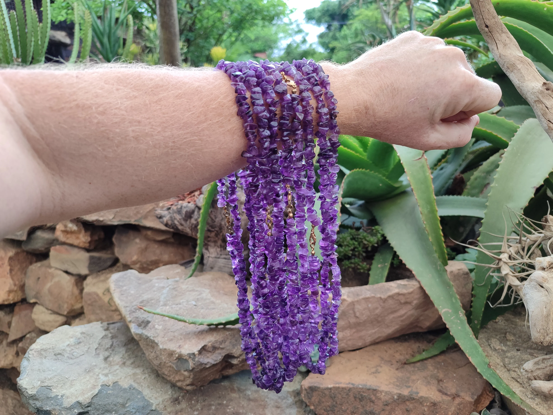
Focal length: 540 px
<question>How wide is the gray stone at pixel column 177, row 337, so I know how far to open the claw? Answer in m. Round it.</question>
<answer>0.26</answer>
<question>What would you say the width of the multi-strand beaded necklace at pixel column 280, row 222 is? Answer in m. Round it.</question>
<answer>0.13</answer>
<question>What's the span of the gold clasp at pixel column 290, row 202 along its longest direction? Answer in m. Round it.</question>
<answer>0.04</answer>
<question>Depth reading at the gray stone at pixel column 177, row 337? Answer in m. Round it.</question>
<answer>0.90</answer>
